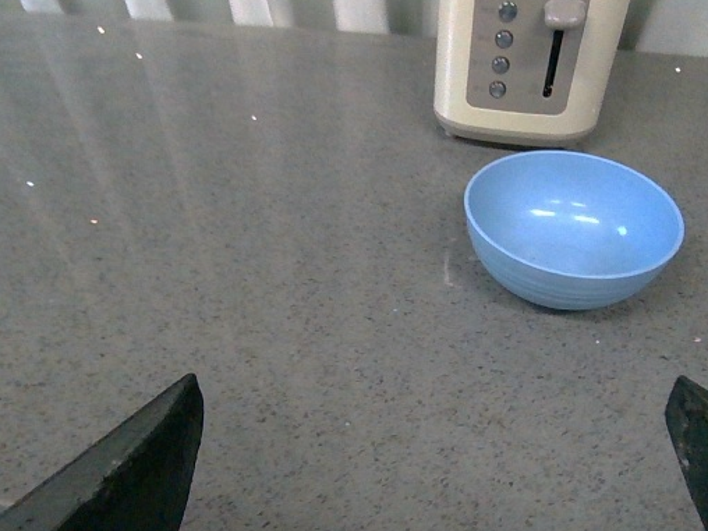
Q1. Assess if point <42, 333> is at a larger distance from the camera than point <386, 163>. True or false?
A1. False

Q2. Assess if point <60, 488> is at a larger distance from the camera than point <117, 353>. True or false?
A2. False

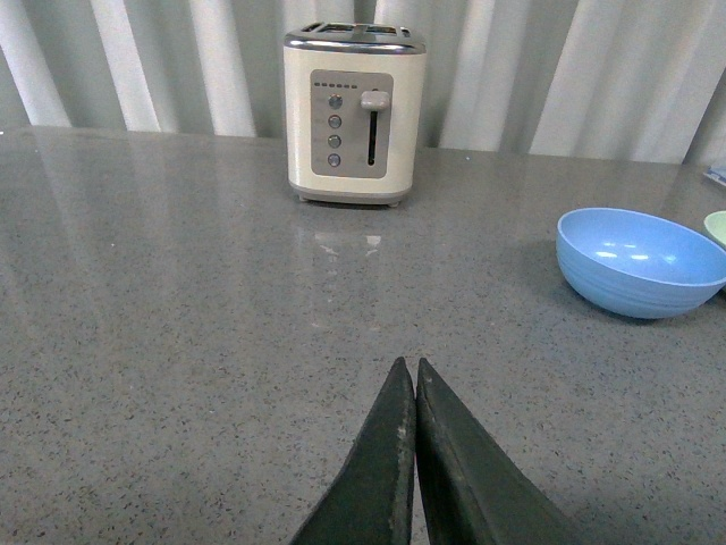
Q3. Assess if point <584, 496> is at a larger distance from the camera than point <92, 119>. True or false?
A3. False

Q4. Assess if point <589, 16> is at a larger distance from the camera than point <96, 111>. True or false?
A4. False

